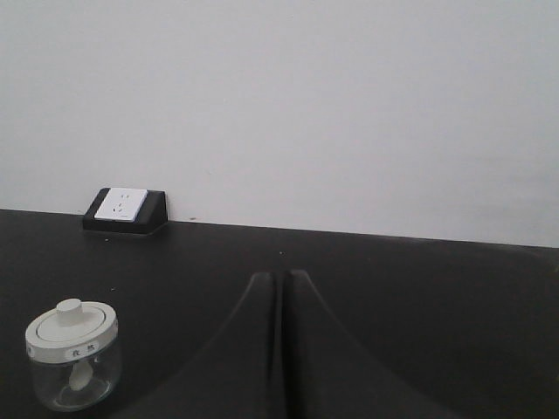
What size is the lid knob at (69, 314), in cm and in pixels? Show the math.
Physical size ≈ 2.5 cm
Edge pixels: (68, 299), (71, 325)
Size in pixels = √((71 - 68)² + (325 - 299)²) = 26 px
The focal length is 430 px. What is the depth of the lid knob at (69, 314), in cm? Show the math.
Depth = focal length × physical size / size in pixels = 430 × 2.5 / 26 = 41.3 cm
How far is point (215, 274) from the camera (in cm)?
69.4
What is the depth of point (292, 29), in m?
0.778
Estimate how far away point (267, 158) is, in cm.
86.2
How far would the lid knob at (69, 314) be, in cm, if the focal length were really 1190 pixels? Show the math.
Depth = focal length × physical size / size in pixels = 1190 × 2.5 / 26 = 114.4 cm
